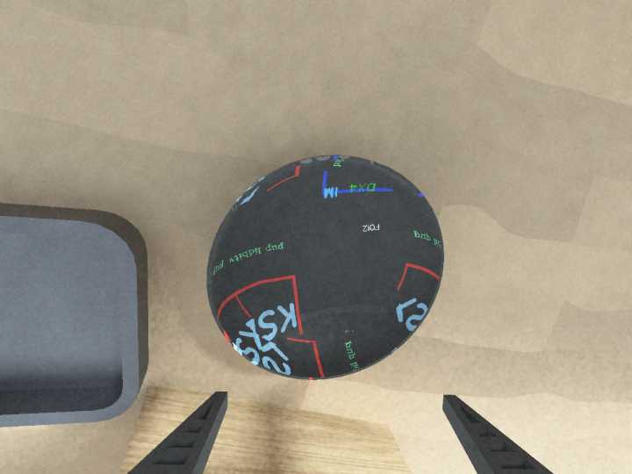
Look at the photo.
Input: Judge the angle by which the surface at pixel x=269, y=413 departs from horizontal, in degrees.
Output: 90
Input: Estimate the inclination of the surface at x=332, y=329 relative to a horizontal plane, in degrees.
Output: 39
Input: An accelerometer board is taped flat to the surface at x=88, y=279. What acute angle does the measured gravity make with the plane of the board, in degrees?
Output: 90
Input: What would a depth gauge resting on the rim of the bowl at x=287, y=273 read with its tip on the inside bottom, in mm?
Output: 29
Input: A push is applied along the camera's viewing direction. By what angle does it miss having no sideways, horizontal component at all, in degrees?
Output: 22
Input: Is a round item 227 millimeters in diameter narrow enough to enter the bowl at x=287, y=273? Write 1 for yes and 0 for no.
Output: 0
